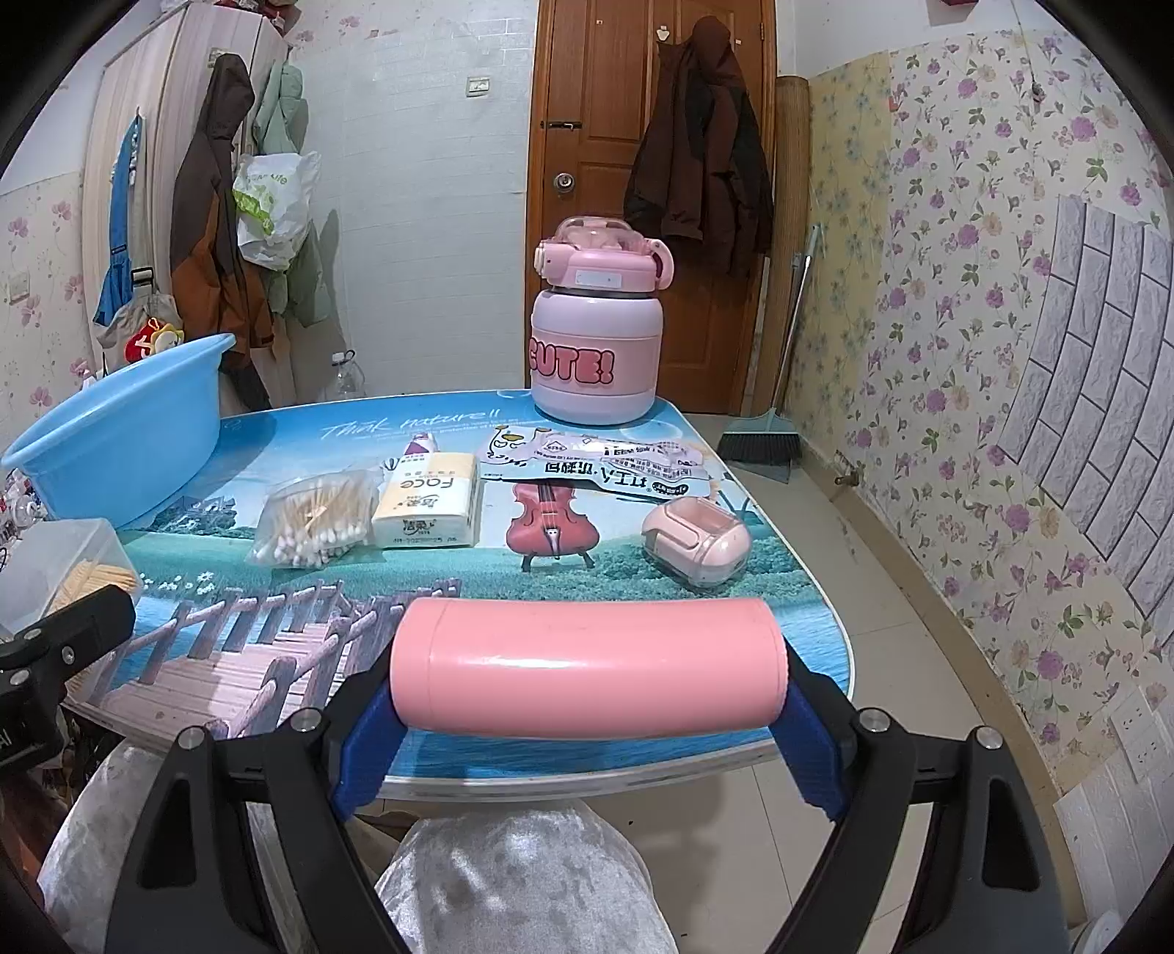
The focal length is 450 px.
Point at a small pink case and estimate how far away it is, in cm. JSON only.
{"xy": [698, 544], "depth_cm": 18.2}
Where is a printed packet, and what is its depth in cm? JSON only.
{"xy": [602, 459], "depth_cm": 27.8}
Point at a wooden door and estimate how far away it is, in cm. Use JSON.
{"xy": [603, 165], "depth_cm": 124.0}
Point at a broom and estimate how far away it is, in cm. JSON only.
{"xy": [764, 434], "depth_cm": 140.0}
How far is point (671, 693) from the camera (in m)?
0.08
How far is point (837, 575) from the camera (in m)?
1.01
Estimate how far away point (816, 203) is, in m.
1.17
